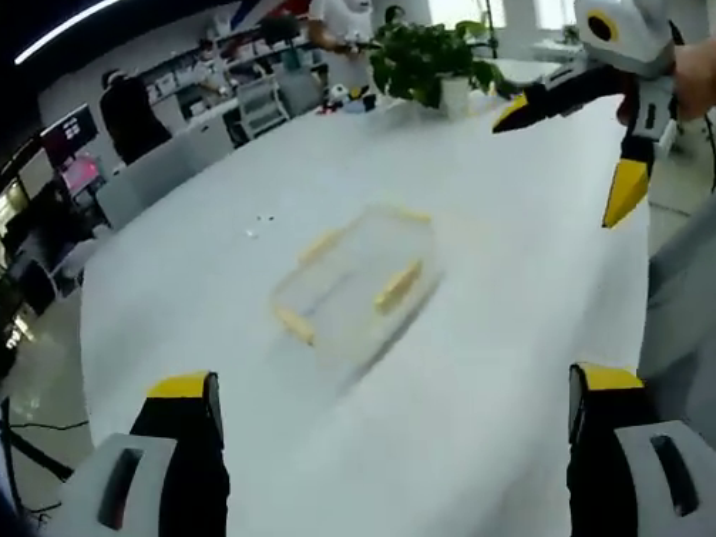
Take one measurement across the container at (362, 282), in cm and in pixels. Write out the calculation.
Real size: about 14.2 cm
Edge pixels: (322, 238), (409, 324)
Size in pixels = sqrt((409 - 322)^2 + (324 - 238)^2) = 122 px
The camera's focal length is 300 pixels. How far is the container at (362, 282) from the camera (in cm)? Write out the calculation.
Depth = focal length * real size / size in pixels = 300 * 14.2 / 122 = 34.9 cm
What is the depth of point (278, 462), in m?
0.202
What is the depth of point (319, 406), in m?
0.247
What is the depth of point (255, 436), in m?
0.223
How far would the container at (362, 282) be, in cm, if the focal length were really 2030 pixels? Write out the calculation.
Depth = focal length * real size / size in pixels = 2030 * 14.2 / 122 = 236.3 cm
